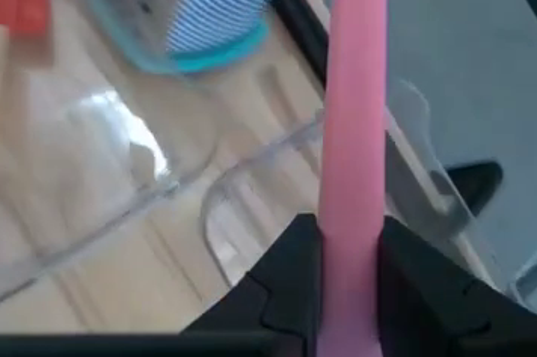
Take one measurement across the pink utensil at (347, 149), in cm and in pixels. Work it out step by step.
Actual span ≈ 1.2 cm
Endpoints: (323, 149), (384, 151)
Span in the image = √((384 − 323)² + (151 − 149)²) = 61 px
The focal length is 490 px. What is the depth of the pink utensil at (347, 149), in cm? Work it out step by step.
Depth = focal length × actual span ÷ span in the image = 490 × 1.2 ÷ 61 = 9.6 cm
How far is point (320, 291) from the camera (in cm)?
8.6
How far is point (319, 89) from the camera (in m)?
0.41
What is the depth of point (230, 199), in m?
0.37
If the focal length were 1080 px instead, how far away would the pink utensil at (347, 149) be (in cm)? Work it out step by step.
Depth = focal length × actual span ÷ span in the image = 1080 × 1.2 ÷ 61 = 21.2 cm
